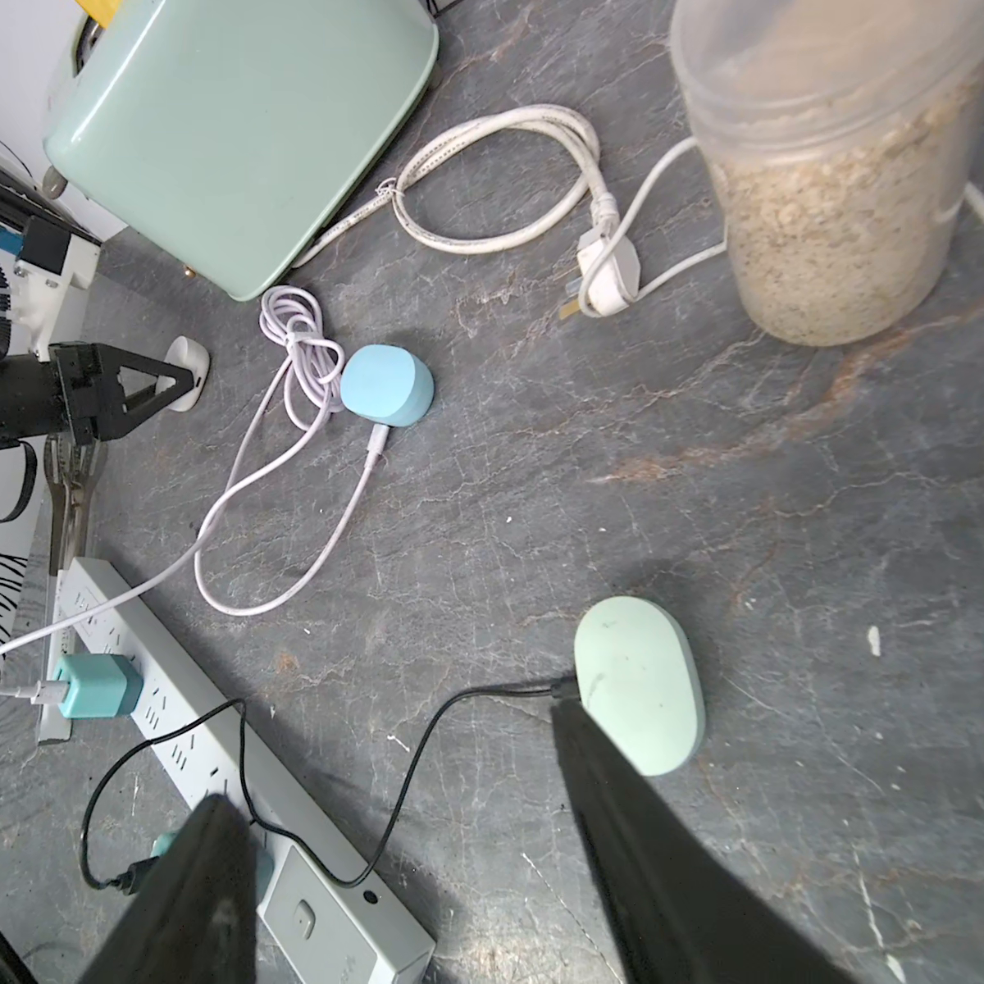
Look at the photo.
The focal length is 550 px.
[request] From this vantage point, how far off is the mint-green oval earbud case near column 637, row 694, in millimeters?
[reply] roughly 217 mm
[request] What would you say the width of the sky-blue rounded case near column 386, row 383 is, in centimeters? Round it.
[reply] roughly 6 cm
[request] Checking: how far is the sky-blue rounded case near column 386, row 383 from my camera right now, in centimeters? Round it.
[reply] roughly 33 cm
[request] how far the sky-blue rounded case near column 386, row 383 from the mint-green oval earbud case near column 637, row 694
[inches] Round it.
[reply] roughly 8 in
